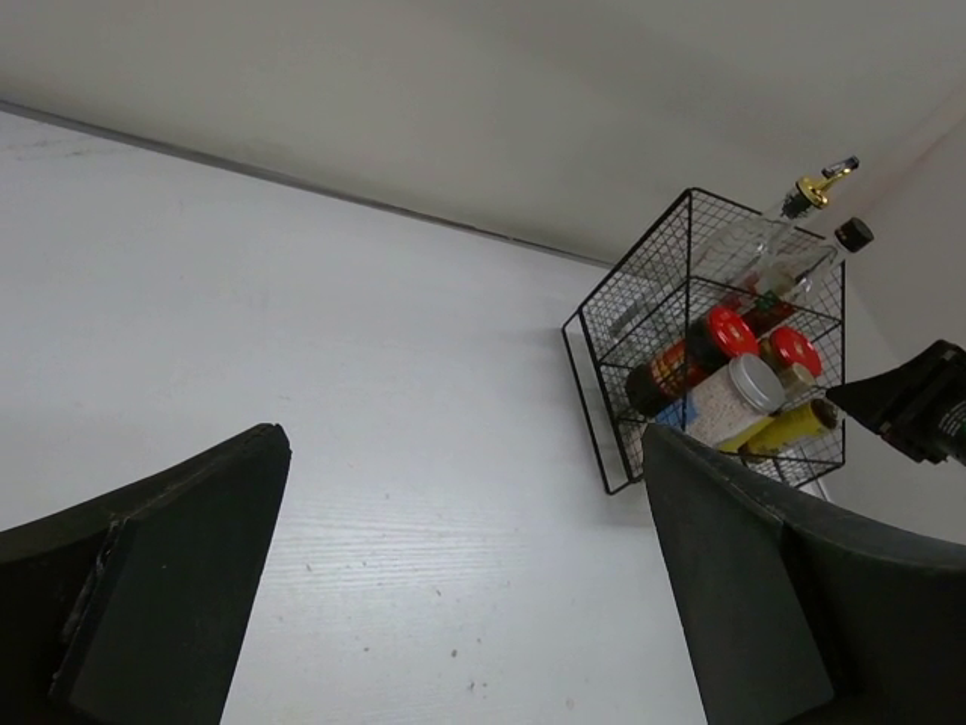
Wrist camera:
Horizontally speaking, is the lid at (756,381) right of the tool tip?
yes
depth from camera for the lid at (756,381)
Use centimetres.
52.1 centimeters
